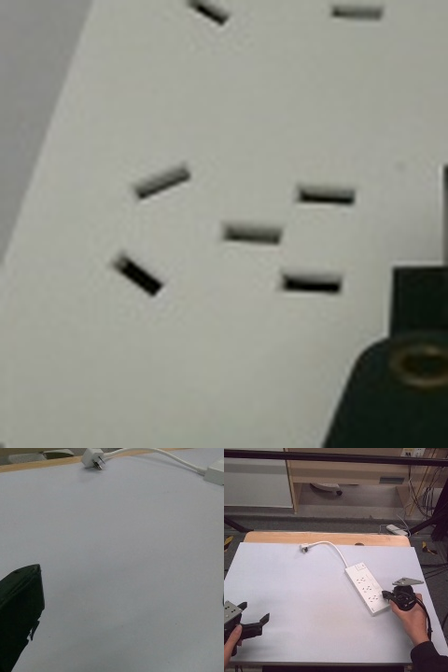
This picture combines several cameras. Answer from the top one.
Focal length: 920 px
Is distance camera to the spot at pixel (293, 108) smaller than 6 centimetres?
No
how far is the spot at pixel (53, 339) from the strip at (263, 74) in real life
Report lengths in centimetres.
I'd say 4.6 centimetres.
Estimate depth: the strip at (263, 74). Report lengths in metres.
I'd estimate 0.136 metres.
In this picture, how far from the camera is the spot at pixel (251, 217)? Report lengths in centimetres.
12.6 centimetres, roughly.
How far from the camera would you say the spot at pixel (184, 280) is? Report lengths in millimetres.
It's 125 millimetres away.
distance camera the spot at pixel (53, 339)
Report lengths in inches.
Roughly 5.0 inches from the viewpoint.
